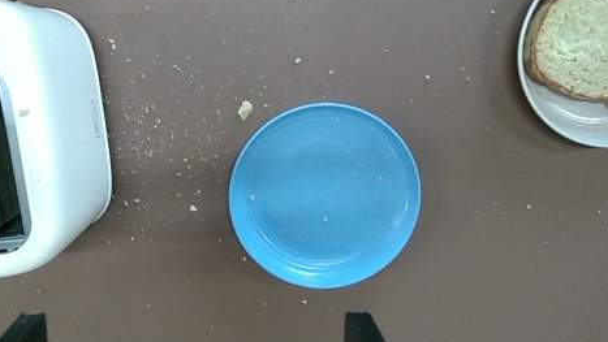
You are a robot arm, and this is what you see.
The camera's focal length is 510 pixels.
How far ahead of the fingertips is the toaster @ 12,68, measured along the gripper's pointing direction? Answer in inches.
8.7 inches
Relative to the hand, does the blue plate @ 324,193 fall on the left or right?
right
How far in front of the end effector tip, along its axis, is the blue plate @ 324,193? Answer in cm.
37.7 centimetres
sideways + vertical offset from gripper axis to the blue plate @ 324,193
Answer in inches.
right 4.4 inches, then down 1.4 inches
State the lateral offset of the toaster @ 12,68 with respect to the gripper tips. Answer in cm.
left 15.3 centimetres
